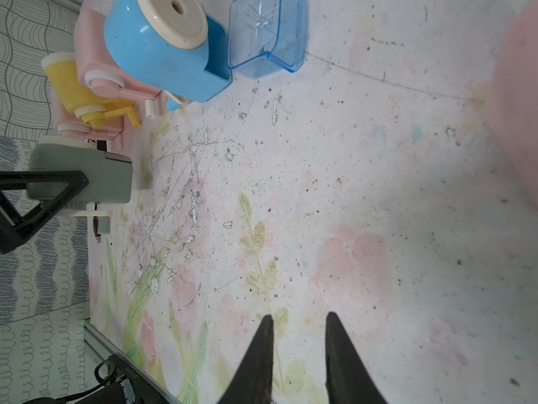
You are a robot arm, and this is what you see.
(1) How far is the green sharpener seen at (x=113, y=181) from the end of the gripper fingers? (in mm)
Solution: 298 millimetres
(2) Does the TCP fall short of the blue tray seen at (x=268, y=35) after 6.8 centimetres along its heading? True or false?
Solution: true
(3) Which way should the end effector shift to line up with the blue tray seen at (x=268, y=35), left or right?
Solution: left
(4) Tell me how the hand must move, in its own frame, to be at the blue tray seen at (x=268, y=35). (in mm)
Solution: left: 26 millimetres, up: 117 millimetres, forward: 165 millimetres
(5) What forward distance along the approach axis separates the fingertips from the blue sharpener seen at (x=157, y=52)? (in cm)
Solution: 13.2 centimetres
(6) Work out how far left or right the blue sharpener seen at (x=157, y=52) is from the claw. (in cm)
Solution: left: 10.5 centimetres
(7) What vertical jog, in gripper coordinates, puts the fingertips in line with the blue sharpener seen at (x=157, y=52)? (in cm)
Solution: up: 10.3 centimetres
